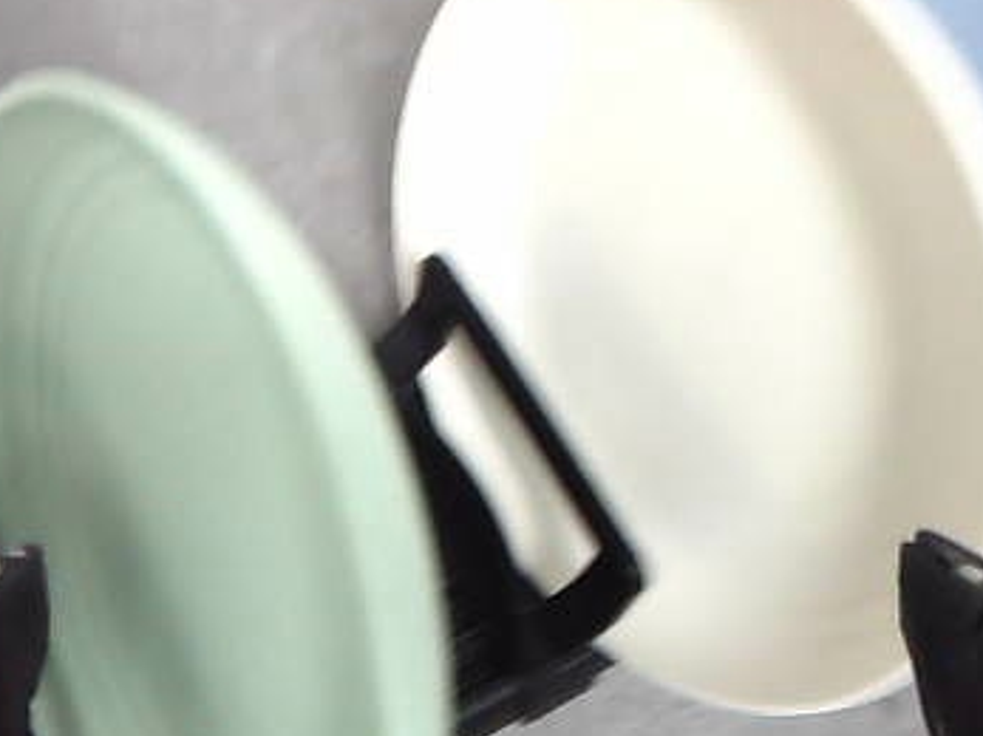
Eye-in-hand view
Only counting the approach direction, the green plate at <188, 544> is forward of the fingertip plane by 13 centimeters.
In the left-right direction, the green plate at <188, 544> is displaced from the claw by 6 centimeters to the left.
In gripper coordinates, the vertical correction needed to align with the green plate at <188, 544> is 7 centimeters down.
